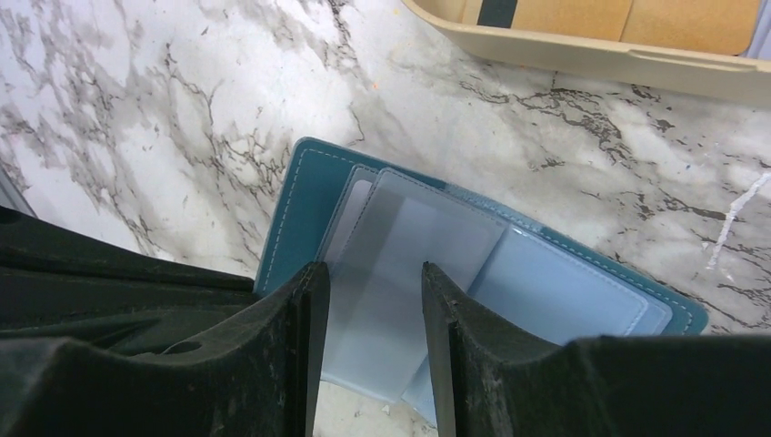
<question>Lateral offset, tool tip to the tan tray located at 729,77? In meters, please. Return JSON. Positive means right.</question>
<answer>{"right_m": 0.087}</answer>
